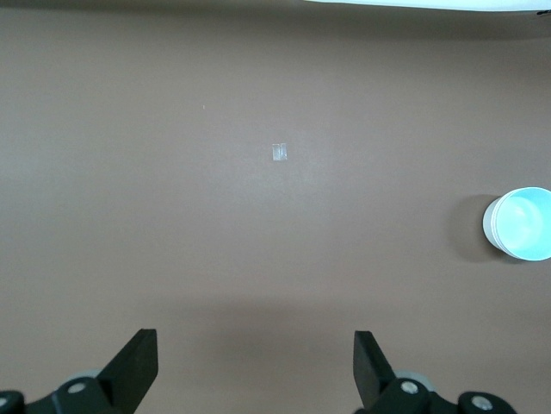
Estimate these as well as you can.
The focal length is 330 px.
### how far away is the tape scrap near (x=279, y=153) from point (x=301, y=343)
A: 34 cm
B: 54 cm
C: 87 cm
A

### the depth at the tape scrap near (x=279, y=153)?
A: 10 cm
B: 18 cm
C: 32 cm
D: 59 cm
D

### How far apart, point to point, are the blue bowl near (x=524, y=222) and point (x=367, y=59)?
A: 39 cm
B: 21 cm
A

